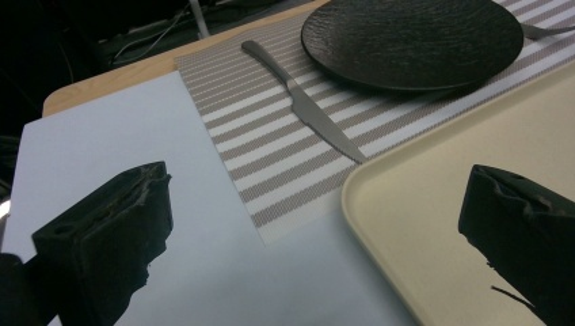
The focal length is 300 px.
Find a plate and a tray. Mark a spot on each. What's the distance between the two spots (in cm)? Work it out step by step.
Plate: at (388, 44), depth ≈ 30.7 cm
Tray: at (514, 136), depth ≈ 21.8 cm
Difference in the image plane ≈ 12.3 cm
Depth difference = 30.7 − 21.8 = 8.9 cm
Distance = √(difference in the image plane² + depth difference²) = √(12.3² + 8.9²) = 15.2 cm
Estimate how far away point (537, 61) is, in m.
0.275
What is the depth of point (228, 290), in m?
0.176
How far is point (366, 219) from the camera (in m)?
0.189
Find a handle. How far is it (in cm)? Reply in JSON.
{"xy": [252, 48], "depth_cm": 34.2}
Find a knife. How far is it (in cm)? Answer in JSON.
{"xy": [305, 109], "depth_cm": 26.7}
